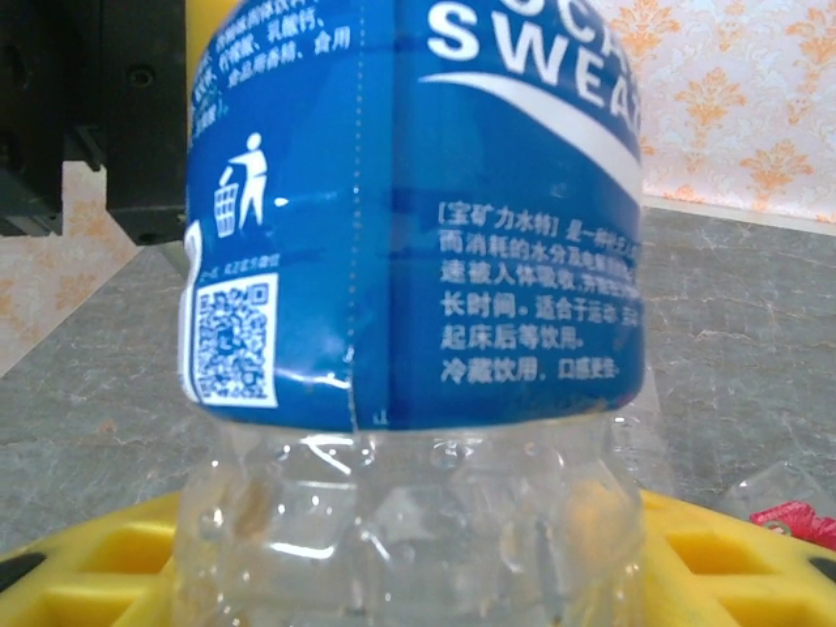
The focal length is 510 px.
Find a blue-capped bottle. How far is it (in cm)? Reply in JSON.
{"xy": [413, 345], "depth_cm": 5.5}
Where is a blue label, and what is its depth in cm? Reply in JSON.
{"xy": [416, 169], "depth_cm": 5.7}
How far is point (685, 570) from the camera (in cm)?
6.1
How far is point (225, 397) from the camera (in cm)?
6.2
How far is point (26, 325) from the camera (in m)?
0.609
